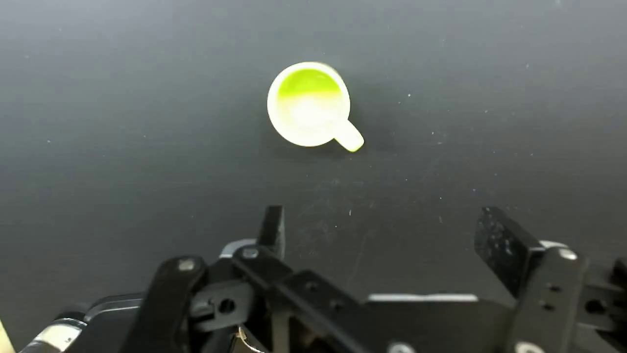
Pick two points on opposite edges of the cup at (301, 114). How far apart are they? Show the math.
Actual size ≈ 8.5 cm
Opposite edges: (272, 124), (349, 99)
Size in pixels = √((349 - 272)² + (124 - 99)²) = 81 px
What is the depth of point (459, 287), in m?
0.56
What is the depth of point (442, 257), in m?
0.54
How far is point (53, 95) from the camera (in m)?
0.48
